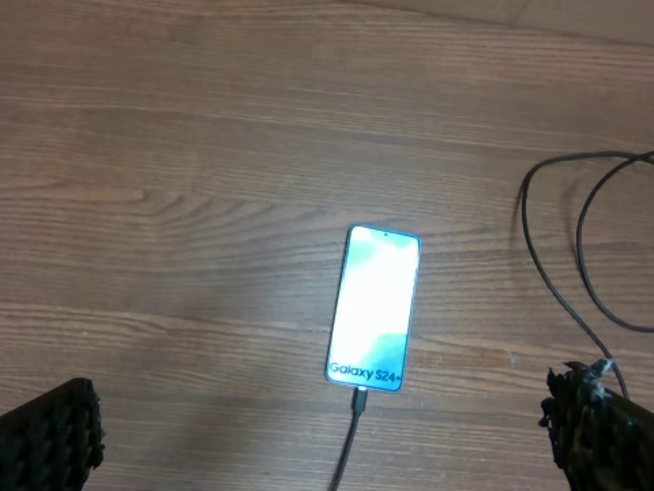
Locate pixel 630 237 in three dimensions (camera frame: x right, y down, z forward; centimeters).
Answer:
(34.1, -0.8, 50.6)

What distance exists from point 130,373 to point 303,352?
0.16 meters

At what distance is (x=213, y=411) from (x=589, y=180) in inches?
18.81

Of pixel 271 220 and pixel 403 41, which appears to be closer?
pixel 271 220

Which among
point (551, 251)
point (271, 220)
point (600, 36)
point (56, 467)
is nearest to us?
point (56, 467)

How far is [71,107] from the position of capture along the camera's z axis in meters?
0.45

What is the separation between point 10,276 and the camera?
0.41 metres

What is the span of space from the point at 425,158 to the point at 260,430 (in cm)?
32.8

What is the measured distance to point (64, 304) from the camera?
411 millimetres

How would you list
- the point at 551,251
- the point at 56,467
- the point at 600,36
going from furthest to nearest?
the point at 600,36 → the point at 551,251 → the point at 56,467

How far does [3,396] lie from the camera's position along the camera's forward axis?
38.9 centimetres

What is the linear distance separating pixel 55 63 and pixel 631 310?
2.210 feet

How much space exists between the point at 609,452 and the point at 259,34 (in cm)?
51.1

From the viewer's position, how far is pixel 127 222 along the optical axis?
0.43 metres

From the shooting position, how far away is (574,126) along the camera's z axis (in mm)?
524

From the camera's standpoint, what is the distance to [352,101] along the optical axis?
49.2 cm

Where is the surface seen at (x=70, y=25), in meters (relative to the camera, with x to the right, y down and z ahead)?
(-0.278, -0.238, 0.466)

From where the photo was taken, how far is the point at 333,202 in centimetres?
46.7

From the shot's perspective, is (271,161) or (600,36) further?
(600,36)

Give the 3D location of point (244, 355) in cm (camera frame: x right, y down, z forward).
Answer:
(-8.0, 10.6, 42.6)

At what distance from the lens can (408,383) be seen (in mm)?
442

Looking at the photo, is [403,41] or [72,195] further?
[403,41]

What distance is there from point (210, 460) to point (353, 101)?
393mm
